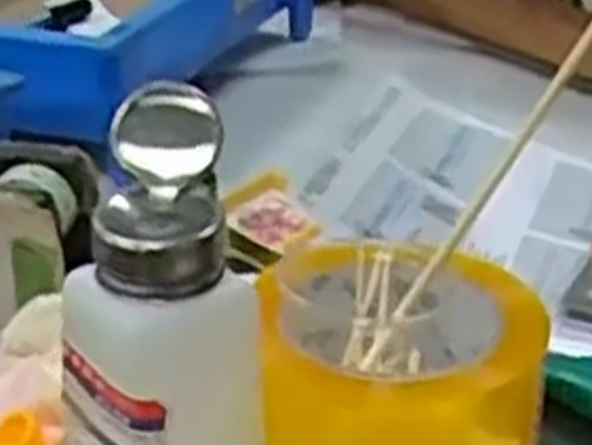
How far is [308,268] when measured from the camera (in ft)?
1.698

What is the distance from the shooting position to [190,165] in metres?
0.409

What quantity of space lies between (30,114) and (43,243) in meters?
0.174

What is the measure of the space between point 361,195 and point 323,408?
163 millimetres

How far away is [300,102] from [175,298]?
1.320ft

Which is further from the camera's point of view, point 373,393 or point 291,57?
point 291,57

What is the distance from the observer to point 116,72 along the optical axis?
26.40 inches

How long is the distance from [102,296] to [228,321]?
0.128 feet

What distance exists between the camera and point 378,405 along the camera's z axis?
458mm

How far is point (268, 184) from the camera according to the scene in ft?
2.201

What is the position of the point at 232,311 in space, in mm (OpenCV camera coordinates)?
(-19, 27, 414)

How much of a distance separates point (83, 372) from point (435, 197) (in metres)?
0.279

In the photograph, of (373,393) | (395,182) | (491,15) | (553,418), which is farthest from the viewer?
(491,15)

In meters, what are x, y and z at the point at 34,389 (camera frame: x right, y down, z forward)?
(-0.097, 0.062, 0.508)

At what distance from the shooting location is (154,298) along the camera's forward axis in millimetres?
398

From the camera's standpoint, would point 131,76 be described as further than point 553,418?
Yes

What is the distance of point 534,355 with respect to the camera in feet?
1.575

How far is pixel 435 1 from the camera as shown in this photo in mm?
857

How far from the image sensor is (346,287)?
1.716 feet

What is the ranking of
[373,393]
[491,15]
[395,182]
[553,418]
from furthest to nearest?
[491,15], [395,182], [553,418], [373,393]

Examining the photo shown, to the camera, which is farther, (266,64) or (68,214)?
(266,64)

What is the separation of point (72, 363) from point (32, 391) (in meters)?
0.090

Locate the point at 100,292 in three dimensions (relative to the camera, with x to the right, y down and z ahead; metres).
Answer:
(-0.058, 0.021, 0.408)
